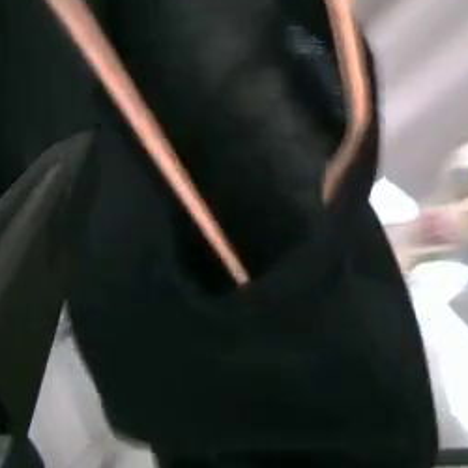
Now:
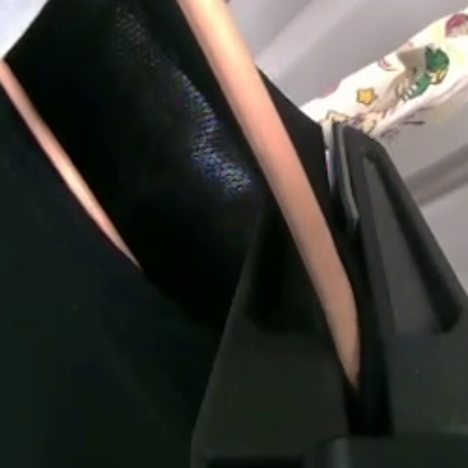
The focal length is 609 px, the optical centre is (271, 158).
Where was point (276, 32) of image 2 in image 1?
[408, 61]
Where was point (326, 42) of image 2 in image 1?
[464, 72]
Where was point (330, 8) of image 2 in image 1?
out of view
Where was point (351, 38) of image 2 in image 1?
out of view
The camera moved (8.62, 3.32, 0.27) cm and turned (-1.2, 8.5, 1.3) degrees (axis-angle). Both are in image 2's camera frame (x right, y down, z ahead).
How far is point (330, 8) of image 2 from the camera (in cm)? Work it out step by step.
Same point in image 1: out of view, so can't triangulate
Estimated depth ≈ 121.7 cm
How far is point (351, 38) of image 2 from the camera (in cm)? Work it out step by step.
Same point in image 1: out of view, so can't triangulate
Estimated depth ≈ 119.4 cm
